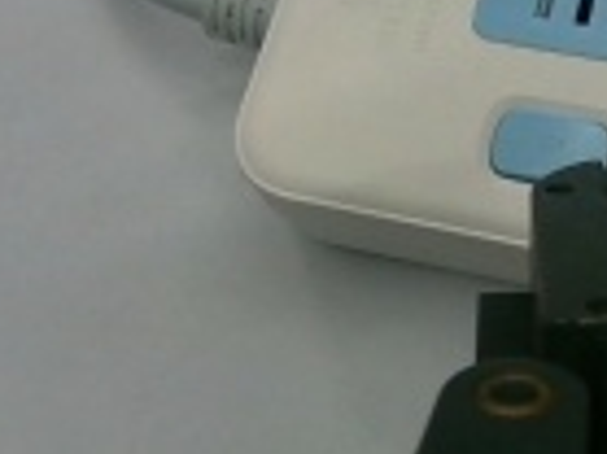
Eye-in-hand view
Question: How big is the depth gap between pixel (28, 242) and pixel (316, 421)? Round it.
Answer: 3 cm

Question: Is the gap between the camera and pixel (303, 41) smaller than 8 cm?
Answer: nope

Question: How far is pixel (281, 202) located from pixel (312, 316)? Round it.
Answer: 3 cm

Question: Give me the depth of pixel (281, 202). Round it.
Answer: 15 cm

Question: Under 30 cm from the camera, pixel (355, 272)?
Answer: yep

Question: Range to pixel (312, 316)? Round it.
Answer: 17 cm

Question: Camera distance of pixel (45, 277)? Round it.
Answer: 19 cm

